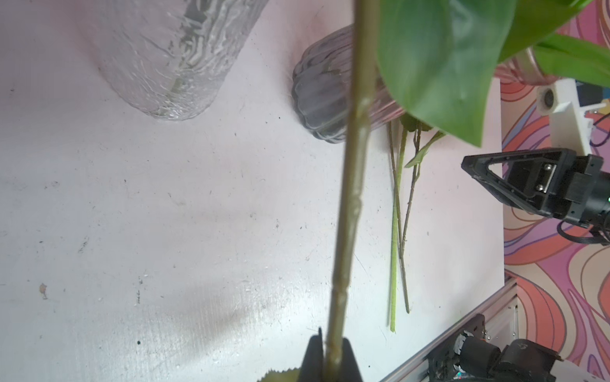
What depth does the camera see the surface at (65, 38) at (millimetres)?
approx. 205 mm
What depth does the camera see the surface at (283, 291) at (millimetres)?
approx. 288 mm
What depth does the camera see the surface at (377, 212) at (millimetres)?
approx. 365 mm
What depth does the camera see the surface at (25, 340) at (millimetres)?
approx. 190 mm
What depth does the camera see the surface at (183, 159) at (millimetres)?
approx. 241 mm
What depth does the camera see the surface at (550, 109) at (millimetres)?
approx. 274 mm
